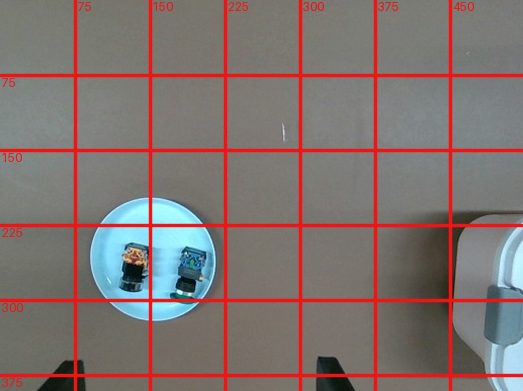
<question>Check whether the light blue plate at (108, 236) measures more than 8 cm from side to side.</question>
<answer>yes</answer>
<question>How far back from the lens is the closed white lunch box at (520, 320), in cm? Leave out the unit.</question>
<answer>42.5</answer>
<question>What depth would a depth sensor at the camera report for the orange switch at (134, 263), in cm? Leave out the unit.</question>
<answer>55.9</answer>
